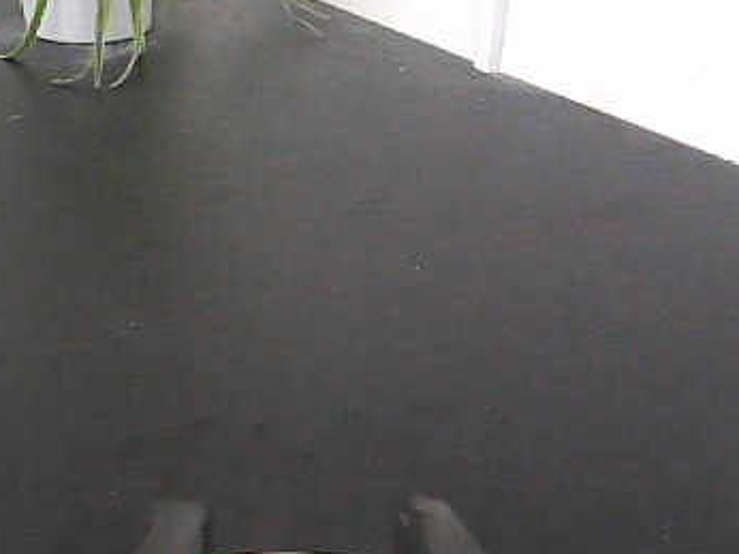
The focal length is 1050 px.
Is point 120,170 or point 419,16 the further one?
point 419,16

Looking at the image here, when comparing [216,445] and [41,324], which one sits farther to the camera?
[41,324]

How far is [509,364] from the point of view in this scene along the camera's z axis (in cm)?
60.7

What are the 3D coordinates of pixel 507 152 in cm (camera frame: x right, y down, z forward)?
(11.6, -10.5, 90.8)

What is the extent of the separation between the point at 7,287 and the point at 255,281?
0.16m

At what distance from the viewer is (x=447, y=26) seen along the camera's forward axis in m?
1.18

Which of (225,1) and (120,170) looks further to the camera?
(225,1)

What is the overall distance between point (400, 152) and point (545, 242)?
0.19 m

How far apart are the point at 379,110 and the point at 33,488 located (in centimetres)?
59.2

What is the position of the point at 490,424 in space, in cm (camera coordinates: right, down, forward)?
(6.3, 7.7, 55.3)

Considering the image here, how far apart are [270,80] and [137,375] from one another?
0.55m

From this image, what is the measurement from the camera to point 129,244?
2.388ft

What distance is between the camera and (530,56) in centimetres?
107.7

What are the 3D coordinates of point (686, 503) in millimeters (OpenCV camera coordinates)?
(149, 107, 505)

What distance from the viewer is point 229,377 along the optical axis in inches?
22.96

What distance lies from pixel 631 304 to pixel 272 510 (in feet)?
0.98

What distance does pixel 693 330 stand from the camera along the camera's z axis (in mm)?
650

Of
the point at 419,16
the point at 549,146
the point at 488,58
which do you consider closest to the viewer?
the point at 549,146

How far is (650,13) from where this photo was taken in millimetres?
941

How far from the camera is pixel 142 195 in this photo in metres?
0.81

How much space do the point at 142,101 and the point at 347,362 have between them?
0.50 metres

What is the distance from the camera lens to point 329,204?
31.53 inches

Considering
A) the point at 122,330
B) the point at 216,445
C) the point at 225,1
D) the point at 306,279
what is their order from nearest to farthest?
the point at 216,445 → the point at 122,330 → the point at 306,279 → the point at 225,1
